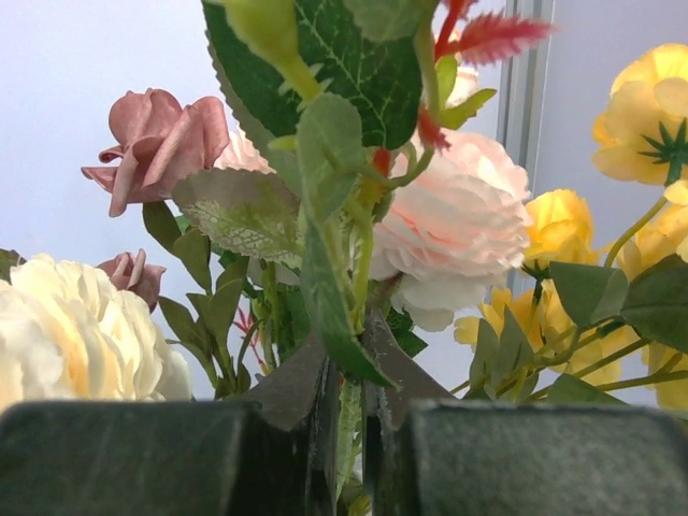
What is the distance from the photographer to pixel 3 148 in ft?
1.225

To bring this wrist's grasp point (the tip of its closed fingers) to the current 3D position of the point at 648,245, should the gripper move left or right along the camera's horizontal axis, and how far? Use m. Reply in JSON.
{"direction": "right", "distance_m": 0.098}

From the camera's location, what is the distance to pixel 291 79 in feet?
0.264

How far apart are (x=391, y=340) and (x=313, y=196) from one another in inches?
1.89

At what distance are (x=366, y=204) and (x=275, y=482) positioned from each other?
6.3cm

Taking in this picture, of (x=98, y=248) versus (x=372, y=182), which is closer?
(x=372, y=182)

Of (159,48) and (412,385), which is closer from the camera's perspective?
(412,385)

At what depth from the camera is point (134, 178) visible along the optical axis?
16.3 centimetres

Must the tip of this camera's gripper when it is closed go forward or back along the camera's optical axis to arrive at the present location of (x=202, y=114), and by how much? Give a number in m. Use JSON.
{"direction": "forward", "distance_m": 0.031}

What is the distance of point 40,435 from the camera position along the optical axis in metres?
0.033

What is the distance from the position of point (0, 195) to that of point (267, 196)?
15.36 inches

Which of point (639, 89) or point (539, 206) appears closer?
point (639, 89)

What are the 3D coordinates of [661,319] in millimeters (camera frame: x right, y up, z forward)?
(94, -18, 135)

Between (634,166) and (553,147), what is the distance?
302mm

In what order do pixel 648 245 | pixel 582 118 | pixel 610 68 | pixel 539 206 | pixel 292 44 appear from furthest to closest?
pixel 582 118 > pixel 610 68 > pixel 539 206 > pixel 648 245 > pixel 292 44

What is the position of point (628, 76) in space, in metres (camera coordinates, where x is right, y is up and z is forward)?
(0.103, 0.065, 0.165)

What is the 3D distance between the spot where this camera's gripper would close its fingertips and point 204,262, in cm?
7.9

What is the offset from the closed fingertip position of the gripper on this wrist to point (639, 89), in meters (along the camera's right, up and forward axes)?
(0.100, 0.078, 0.009)

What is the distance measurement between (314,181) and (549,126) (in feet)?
1.431

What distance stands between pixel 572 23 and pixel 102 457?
489 millimetres

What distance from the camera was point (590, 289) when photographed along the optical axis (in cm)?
14.6

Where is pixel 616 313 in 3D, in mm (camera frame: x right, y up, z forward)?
(86, -18, 144)

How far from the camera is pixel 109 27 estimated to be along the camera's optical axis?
0.368 meters

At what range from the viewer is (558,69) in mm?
428

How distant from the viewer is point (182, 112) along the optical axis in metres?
0.177

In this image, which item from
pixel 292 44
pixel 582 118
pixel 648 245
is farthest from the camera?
pixel 582 118

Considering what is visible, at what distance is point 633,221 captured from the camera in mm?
371
